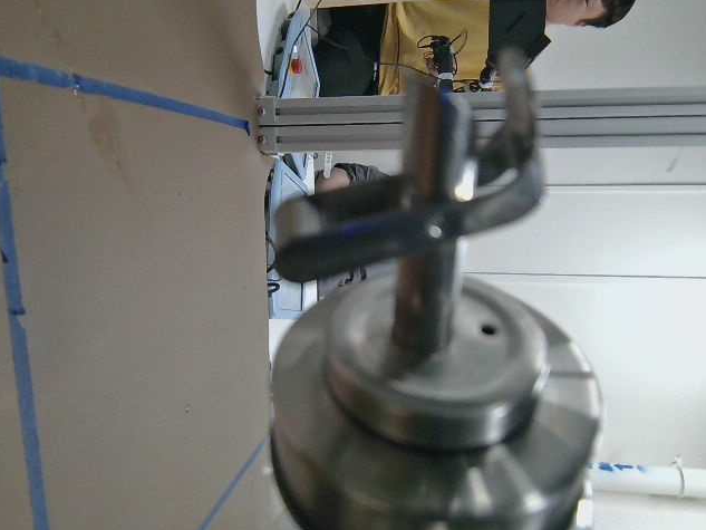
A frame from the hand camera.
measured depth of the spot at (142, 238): 39 centimetres
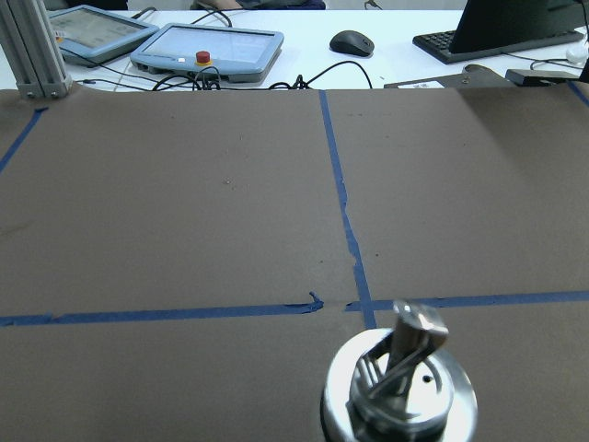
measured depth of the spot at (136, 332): 34 centimetres
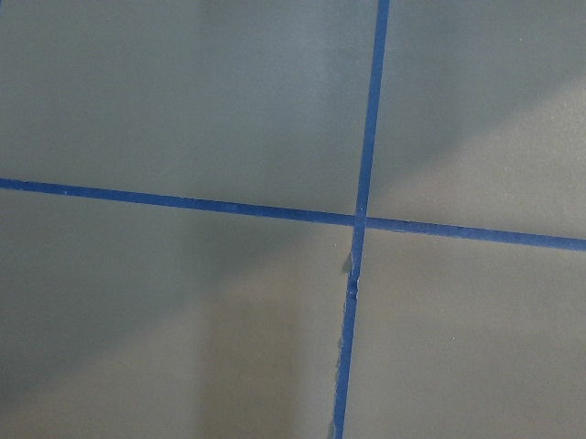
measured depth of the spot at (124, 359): 40 centimetres
